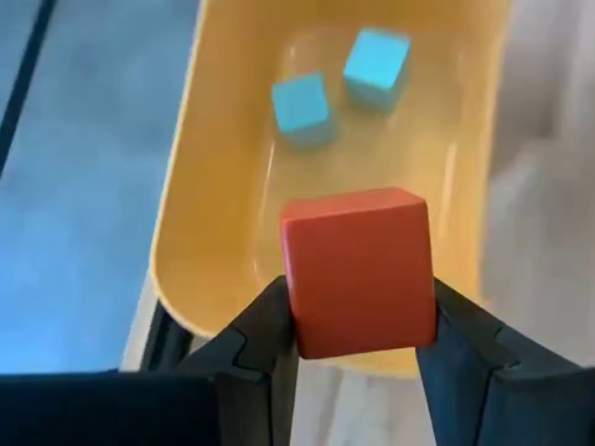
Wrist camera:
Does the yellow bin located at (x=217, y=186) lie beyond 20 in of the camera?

No.

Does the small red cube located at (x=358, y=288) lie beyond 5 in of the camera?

No.

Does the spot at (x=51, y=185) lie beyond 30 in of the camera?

Yes.

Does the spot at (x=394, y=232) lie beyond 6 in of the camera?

No.

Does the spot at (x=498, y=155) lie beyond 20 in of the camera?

No.

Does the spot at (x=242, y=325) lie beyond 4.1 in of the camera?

No.

